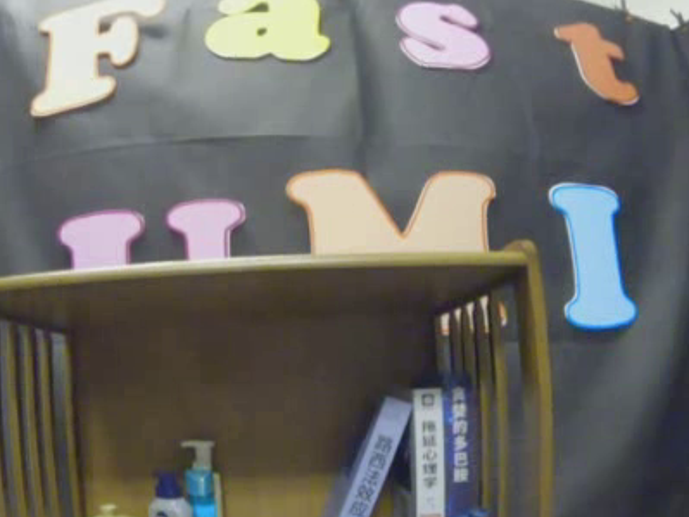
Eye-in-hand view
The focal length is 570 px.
- 3D distance between the spot at (19,310) and the spot at (87,25): 85.0 centimeters.
- the spot at (289,37)/the spot at (315,237) closer to camera: The spot at (315,237).
- the spot at (539,165) minus the spot at (240,408) depth: 27.0 centimeters.
- the spot at (240,408) distance from the spot at (78,163): 58.5 centimeters.
